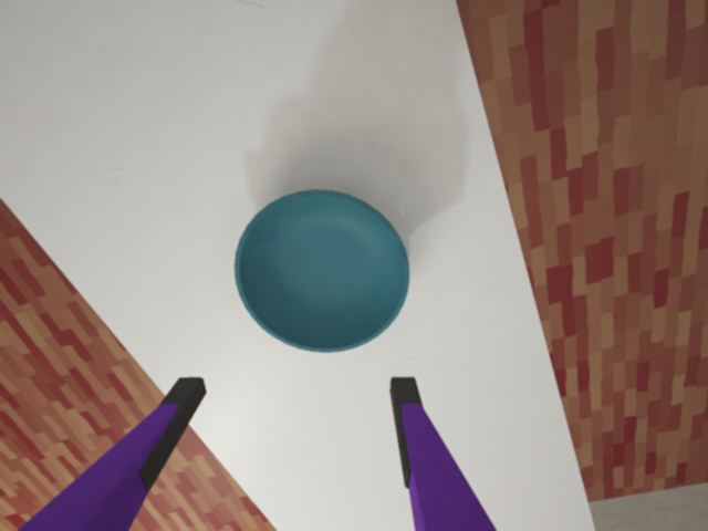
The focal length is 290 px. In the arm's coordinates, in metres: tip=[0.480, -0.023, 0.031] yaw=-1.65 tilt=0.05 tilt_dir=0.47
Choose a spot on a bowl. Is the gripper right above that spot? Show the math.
Bowl: at (322, 271)
Where the gripper would land: (324, 285)
Gap right in the image ≈ -0.001 m
Gap up in the image ≈ 0.010 m
Image right, in the arm's axes = (cos(yaw), sin(yaw)) = (cos(-1.65), sin(-1.65)) = (-0.079, -0.997)
Image up, in the arm's axes = (-sin(yaw), cos(yaw)) = (0.997, -0.079)
Move = gap right × image right + gap up × image up = -0.001 × (-0.079, -0.997) + 0.010 × (0.997, -0.079) = (0.010, 0.000) m
Target = tip + move = (0.480, -0.023) + (0.010, 0.000) = (0.490, -0.023) m
Distance to move = √(0.010² + 0.000²) = 0.010 m
Lined up (within 0.02 m)? 0.010 < 0.02, so yes
